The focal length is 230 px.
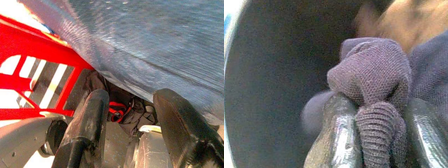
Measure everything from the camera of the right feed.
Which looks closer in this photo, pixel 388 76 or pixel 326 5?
pixel 388 76

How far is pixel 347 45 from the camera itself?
115 millimetres

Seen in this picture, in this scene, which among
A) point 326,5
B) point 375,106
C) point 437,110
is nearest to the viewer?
point 375,106

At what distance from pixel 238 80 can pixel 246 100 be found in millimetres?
20

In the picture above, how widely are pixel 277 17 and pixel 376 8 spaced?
12.6 centimetres

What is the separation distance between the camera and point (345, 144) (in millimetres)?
61

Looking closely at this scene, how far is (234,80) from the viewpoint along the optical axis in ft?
0.713

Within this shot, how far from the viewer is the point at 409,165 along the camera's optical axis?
6.2cm

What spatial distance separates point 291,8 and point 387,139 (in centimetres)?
21.4

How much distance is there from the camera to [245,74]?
0.749 ft

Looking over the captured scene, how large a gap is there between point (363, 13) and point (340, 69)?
220 millimetres

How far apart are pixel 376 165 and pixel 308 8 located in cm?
22.7

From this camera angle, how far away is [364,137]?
0.067 metres

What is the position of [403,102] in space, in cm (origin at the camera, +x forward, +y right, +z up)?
(7.9, 2.4, -0.7)

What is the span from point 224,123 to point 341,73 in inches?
5.69

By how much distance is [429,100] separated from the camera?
10.0 cm

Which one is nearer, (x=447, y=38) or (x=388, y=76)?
(x=388, y=76)

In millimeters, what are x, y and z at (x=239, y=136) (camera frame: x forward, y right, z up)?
(202, -82, -45)

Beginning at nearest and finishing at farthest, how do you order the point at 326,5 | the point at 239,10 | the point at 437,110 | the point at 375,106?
the point at 375,106 < the point at 437,110 < the point at 239,10 < the point at 326,5

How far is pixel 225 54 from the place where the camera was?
213 mm

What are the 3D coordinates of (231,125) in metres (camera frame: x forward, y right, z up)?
(0.200, -0.088, -0.035)

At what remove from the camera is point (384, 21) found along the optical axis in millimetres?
285
